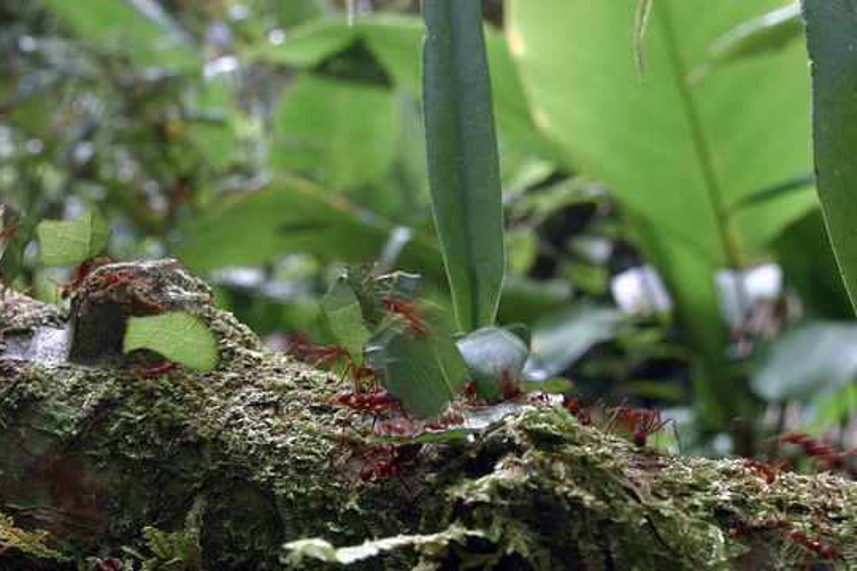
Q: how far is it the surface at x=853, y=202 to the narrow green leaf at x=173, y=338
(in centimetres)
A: 11.6
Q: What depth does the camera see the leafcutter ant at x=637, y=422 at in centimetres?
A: 21.5
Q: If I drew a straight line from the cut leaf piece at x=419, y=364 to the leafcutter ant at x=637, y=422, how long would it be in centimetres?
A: 4.2
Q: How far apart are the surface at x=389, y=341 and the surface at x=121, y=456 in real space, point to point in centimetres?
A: 5.2
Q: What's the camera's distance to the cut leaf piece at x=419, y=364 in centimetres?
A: 20.0
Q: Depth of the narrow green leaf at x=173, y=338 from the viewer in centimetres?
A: 21.9
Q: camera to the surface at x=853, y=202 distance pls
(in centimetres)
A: 21.1
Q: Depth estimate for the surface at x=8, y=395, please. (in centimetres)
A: 22.8
